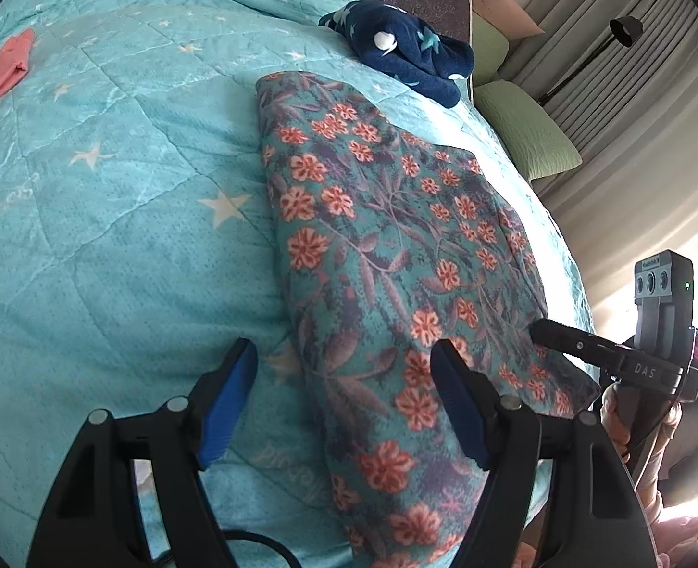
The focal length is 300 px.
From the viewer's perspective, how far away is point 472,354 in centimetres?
13.7

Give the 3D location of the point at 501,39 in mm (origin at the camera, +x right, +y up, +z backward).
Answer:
(704, 1095, -863)

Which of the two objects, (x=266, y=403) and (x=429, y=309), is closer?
(x=266, y=403)

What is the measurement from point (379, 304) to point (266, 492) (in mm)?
87

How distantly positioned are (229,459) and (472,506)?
94 mm

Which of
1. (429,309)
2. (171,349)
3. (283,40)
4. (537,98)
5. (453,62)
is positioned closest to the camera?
(171,349)

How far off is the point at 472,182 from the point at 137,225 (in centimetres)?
22.7

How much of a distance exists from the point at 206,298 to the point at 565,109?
1459 millimetres

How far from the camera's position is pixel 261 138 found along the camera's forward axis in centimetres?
15.6

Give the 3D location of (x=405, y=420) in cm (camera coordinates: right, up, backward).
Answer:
(2.0, -4.7, -9.3)

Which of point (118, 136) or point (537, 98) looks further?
point (537, 98)

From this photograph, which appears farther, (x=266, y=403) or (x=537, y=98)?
(x=537, y=98)

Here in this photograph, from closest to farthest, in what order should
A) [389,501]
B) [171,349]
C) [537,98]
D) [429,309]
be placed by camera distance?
1. [389,501]
2. [171,349]
3. [429,309]
4. [537,98]

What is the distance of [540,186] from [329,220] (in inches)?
51.94

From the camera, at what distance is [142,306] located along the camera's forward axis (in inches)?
3.82

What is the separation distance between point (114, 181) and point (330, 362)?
13.6 centimetres

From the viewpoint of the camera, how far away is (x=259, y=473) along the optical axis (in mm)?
92

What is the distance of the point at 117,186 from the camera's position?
107mm

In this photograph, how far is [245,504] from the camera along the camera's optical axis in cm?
8.3

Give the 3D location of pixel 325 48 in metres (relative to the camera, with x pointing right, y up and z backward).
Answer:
(-0.032, 0.326, -0.316)

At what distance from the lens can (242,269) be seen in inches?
4.95

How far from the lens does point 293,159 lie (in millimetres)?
134

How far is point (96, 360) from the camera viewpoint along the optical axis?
0.079 metres
